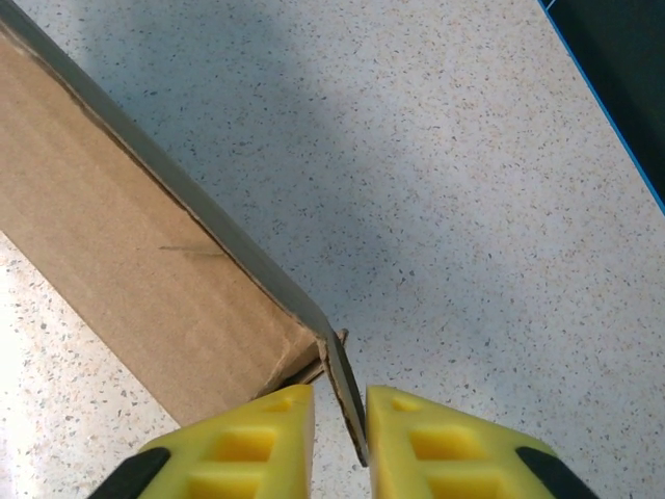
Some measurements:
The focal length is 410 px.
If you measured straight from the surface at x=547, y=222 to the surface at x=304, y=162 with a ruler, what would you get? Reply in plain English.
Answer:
Estimated: 0.214 m.
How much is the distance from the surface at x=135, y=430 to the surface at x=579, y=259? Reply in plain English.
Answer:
About 0.363 m.
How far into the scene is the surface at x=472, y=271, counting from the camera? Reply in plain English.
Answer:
It's about 0.326 m away.
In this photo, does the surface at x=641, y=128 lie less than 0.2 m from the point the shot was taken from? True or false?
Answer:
false
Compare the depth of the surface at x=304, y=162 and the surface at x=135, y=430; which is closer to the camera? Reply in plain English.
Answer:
It looks like the surface at x=135, y=430 is nearer.
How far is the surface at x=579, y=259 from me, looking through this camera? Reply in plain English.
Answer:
The camera is 0.344 m from the surface at x=579, y=259.
